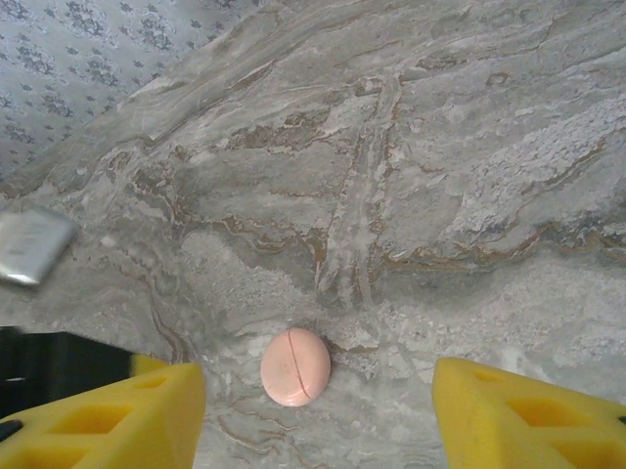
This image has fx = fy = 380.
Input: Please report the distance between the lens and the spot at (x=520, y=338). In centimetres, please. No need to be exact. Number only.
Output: 21
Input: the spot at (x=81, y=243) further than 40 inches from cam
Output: Nope.
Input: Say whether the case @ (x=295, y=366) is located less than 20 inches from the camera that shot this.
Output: Yep.
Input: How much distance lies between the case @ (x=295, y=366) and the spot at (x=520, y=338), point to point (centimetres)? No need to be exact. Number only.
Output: 13
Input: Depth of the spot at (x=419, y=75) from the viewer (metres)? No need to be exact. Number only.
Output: 0.31
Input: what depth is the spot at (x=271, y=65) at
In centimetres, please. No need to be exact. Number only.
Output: 42
